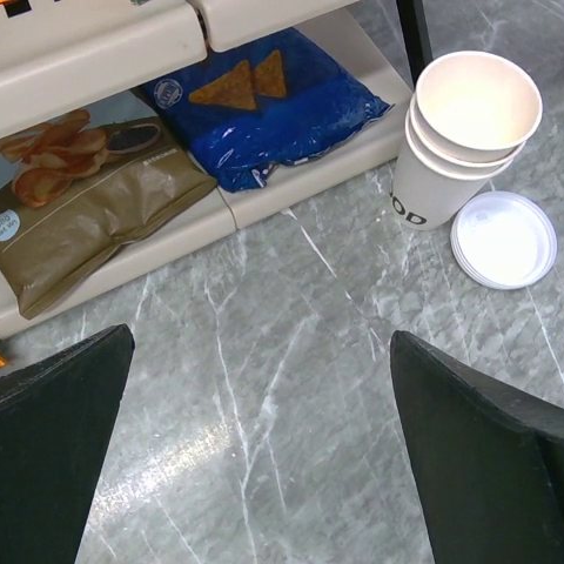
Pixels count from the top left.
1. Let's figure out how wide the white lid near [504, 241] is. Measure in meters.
It measures about 0.093 meters.
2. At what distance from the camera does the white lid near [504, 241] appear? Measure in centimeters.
Estimated at 42.5 centimeters.
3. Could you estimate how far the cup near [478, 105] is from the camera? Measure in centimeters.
About 34.7 centimeters from the camera.
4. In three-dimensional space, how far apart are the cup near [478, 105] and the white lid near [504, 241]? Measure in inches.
Close to 5.4 inches.
